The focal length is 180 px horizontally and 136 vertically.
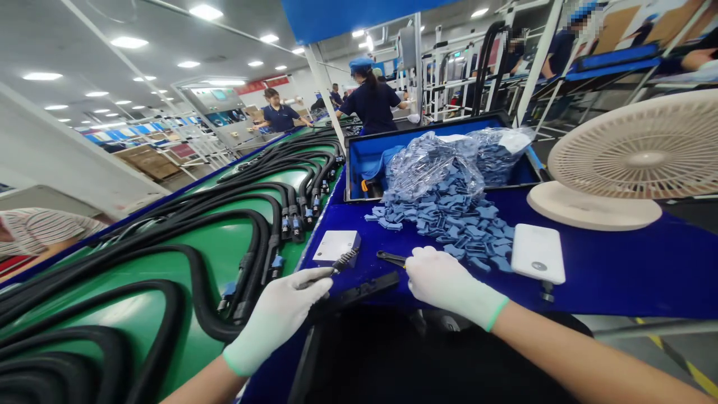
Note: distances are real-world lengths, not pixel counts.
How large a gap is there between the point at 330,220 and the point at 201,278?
458 millimetres

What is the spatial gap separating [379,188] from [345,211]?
256 mm

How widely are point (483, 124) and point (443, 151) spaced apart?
38.6 centimetres

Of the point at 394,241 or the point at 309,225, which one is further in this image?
the point at 309,225

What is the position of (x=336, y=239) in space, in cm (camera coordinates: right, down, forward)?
(-7.1, 12.5, 44.6)

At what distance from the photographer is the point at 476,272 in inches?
13.86

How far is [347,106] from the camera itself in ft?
5.65

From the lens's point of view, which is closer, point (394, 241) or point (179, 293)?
point (394, 241)

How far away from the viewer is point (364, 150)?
2.940 feet

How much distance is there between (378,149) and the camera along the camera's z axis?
876mm

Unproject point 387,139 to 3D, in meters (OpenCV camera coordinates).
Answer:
(0.105, -0.370, 0.798)

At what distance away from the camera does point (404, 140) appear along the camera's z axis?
2.620ft

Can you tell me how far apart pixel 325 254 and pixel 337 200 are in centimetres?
37.6

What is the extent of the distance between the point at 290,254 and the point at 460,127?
3.024 ft

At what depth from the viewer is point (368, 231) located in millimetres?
514

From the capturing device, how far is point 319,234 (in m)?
0.56

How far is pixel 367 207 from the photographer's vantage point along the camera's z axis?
59.6 centimetres

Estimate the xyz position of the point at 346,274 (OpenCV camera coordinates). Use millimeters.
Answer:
(-41, 225, 410)

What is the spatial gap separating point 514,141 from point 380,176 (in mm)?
468

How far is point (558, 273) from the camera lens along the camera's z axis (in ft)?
1.01
